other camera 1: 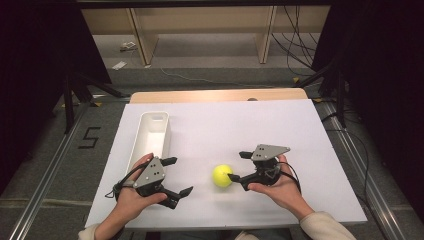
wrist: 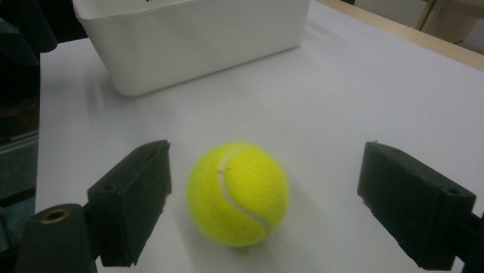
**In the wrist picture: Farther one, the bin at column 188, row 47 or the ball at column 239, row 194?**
The bin.

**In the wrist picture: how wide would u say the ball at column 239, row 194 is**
Roughly 2.4 inches.

